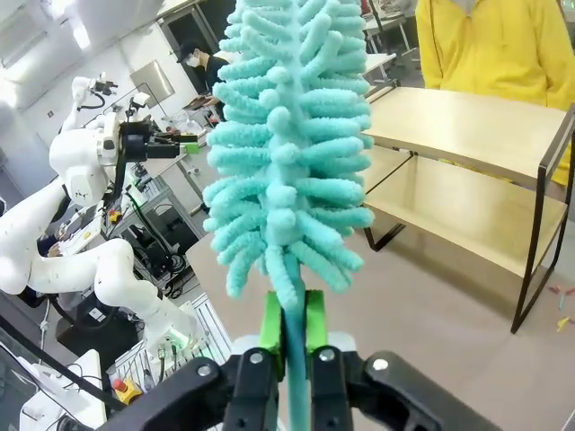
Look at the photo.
Query: Please report the distance between the lens and the duster @ (288,145). Give it in meters.
Result: approx. 0.11 m
Query: Range to point (338,199)? Give it in meters.
Result: approx. 0.12 m
Query: Need depth of point (482,326) from the camera. Give it in meters.
Result: approx. 0.51 m
